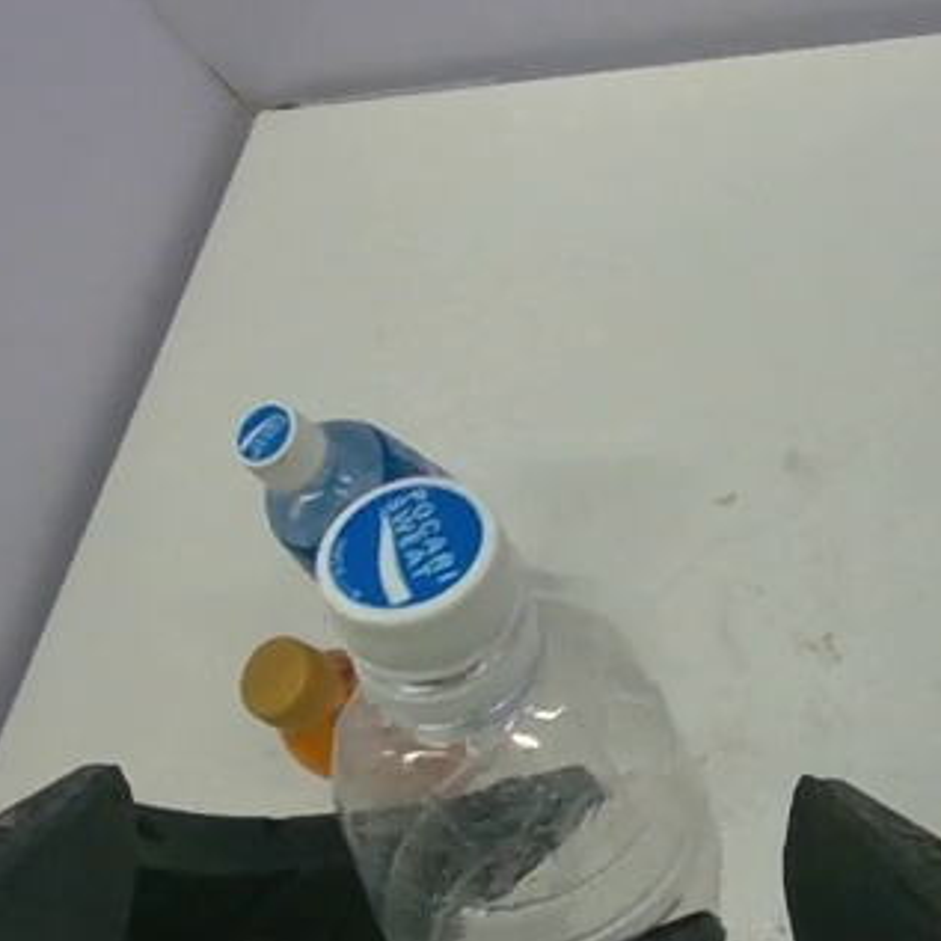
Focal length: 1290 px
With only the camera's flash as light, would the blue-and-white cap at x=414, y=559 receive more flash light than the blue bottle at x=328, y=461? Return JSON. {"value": "yes"}
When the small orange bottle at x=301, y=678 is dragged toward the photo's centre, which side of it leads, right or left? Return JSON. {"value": "right"}
